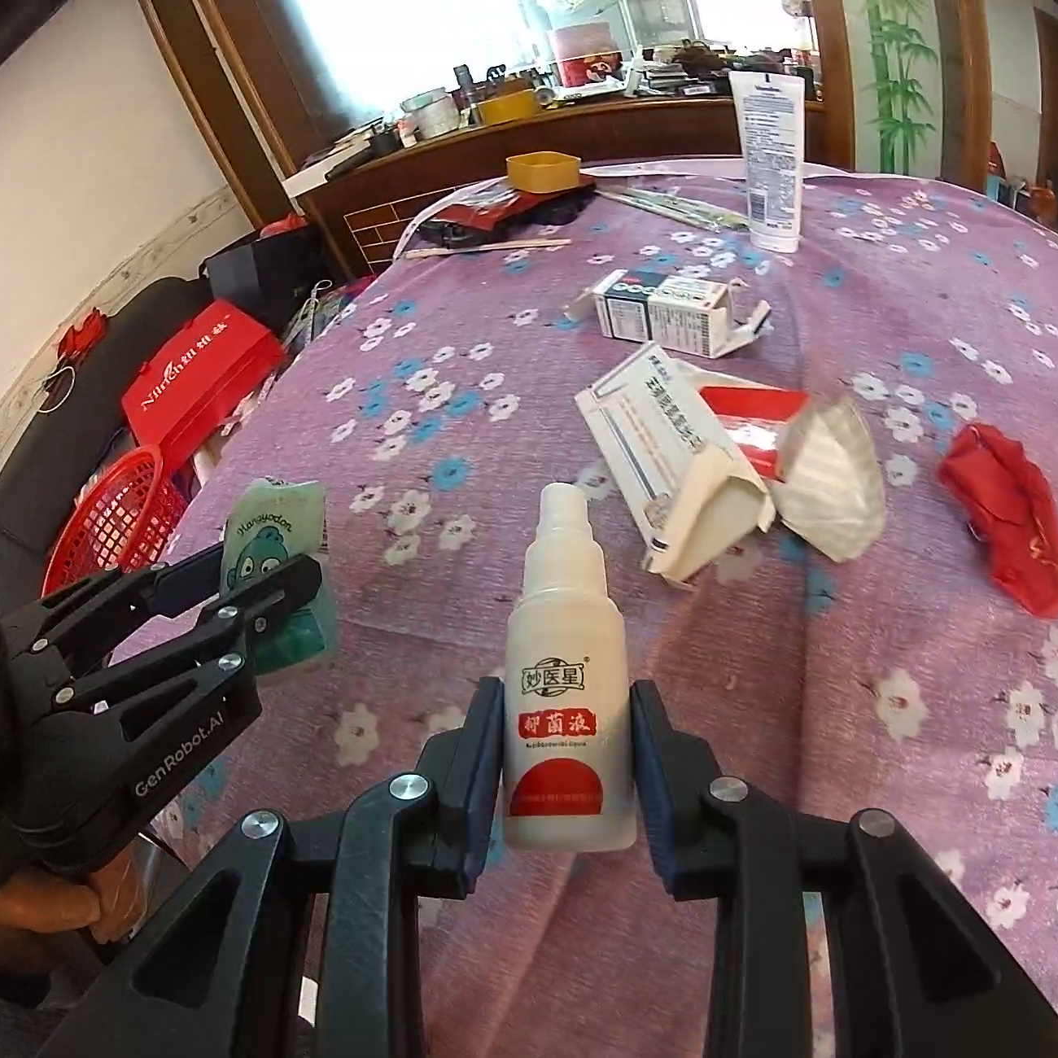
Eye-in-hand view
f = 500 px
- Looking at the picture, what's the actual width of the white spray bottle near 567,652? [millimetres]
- 29 millimetres
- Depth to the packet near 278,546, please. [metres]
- 0.166 metres
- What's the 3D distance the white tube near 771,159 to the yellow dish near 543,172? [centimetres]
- 23.1 centimetres
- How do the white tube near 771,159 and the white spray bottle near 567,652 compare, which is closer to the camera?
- the white spray bottle
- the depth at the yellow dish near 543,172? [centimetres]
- 38.6 centimetres
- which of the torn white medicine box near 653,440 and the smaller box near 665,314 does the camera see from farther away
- the smaller box
